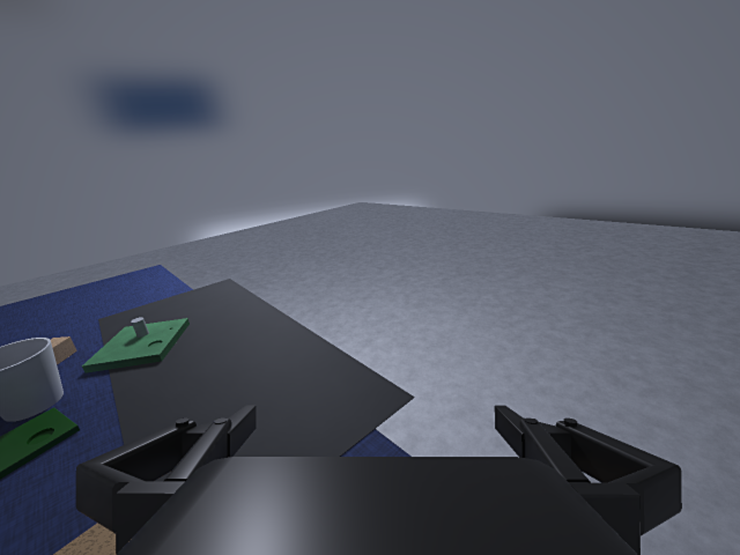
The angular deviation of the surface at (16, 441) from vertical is 90°.
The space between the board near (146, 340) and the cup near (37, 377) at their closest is 3.4 centimeters.
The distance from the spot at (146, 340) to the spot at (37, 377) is 15.2 centimeters.
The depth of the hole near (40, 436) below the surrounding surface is 0.4 centimeters.
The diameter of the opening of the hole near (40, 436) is 2.5 centimeters.
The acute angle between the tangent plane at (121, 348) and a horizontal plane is 0°.
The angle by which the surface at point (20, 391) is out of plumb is 9°.
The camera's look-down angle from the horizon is 22°.
